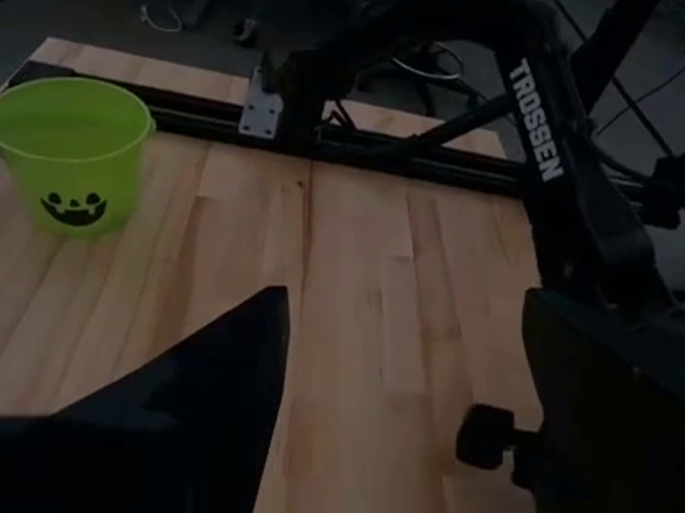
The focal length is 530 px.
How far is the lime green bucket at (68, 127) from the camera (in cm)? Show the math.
Physical size: about 16.7 cm
Edges: (44, 81), (122, 221)
Apparent size = sqrt((122 - 44)^2 + (221 - 81)^2) = 160 px
Depth = focal length * physical size / apparent size = 530 * 16.7 / 160 = 55.3 cm
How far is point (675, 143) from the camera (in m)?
3.169
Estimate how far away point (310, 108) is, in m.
0.729
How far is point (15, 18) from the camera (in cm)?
243.5
